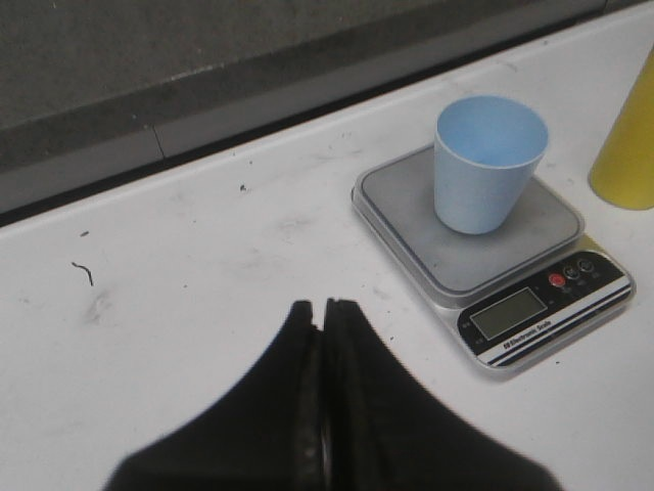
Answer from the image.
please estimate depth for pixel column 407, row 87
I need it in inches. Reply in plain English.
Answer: The range from the camera to pixel column 407, row 87 is 23.1 in.
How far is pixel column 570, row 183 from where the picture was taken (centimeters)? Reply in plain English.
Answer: From the viewpoint of this photo, pixel column 570, row 183 is 47.8 cm away.
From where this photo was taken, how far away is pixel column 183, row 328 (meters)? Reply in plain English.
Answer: In this image, the depth of pixel column 183, row 328 is roughly 0.390 m.
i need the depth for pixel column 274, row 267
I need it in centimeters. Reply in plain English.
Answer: From the viewpoint of this photo, pixel column 274, row 267 is 42.6 cm away.
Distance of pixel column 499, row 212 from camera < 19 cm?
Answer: no
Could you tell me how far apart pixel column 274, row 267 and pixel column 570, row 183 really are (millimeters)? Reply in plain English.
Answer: From pixel column 274, row 267 to pixel column 570, row 183 it is 290 mm.
